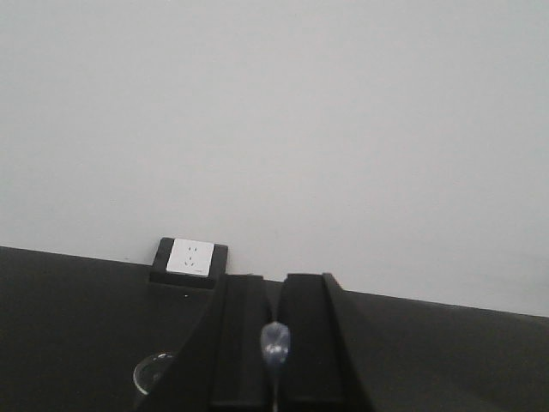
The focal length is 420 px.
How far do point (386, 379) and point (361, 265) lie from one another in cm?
92.9

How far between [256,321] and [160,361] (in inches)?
15.85

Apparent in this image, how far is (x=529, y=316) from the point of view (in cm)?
100.1

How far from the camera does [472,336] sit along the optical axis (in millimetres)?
852

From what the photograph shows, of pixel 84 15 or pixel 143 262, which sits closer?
pixel 84 15

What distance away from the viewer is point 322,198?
93.7cm

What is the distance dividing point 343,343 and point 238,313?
0.03 metres

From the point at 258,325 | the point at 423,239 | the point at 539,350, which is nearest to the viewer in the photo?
the point at 258,325

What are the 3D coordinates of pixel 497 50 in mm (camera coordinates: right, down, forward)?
(473, -300, 897)

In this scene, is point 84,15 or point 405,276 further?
point 405,276

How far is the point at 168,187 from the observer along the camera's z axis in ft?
3.01

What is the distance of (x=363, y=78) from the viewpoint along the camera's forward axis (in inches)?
35.15

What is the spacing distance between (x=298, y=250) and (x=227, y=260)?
16.1 centimetres

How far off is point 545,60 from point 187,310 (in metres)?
0.90

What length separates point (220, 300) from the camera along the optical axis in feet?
0.34

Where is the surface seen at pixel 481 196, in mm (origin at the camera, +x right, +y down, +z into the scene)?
(466, 8, 954)

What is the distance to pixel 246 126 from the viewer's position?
2.953 feet

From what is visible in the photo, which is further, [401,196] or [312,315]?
[401,196]

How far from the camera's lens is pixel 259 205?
0.94 m

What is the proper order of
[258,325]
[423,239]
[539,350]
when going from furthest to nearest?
1. [423,239]
2. [539,350]
3. [258,325]

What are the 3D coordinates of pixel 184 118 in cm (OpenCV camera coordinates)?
(-18.8, -15.5, 89.2)

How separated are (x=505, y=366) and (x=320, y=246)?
410 mm

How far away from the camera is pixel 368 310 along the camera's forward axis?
90.1cm
